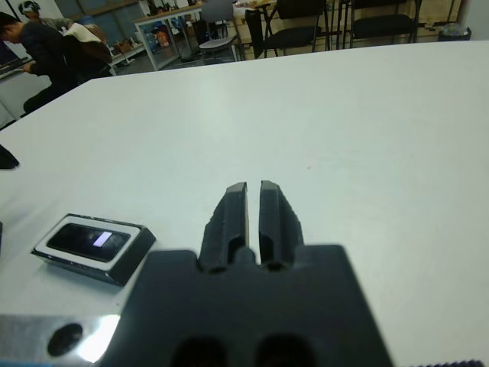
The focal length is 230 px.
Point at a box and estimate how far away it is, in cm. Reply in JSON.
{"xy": [116, 271], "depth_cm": 18.0}
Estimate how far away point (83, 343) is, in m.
0.161
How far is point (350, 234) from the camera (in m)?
0.185
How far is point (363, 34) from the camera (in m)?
1.977
